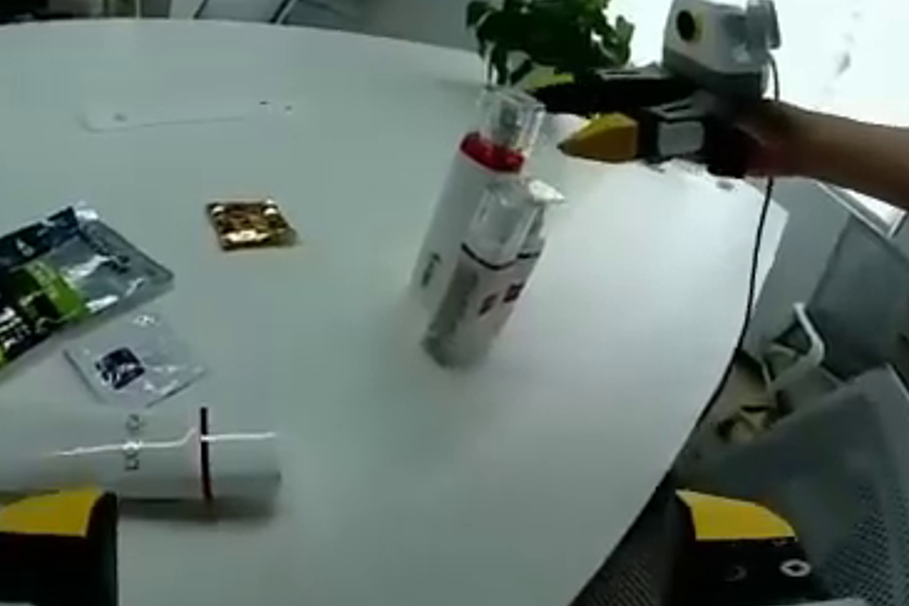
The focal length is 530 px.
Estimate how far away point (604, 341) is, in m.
0.426
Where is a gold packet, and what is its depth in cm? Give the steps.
Location: (247, 224)
Edge pixels: (215, 226), (287, 223)
Size in pixels = √((287 − 215)² + (226 − 223)²) = 72 px
Physical size ≈ 6.1 cm
Distance from the camera = focal length × physical size ÷ size in pixels = 530 × 6.1 ÷ 72 = 44.9 cm
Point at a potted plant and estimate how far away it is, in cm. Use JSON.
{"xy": [562, 31], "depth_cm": 92.1}
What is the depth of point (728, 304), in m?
0.585
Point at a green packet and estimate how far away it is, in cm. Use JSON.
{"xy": [65, 269], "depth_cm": 30.4}
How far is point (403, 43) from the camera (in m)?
1.438
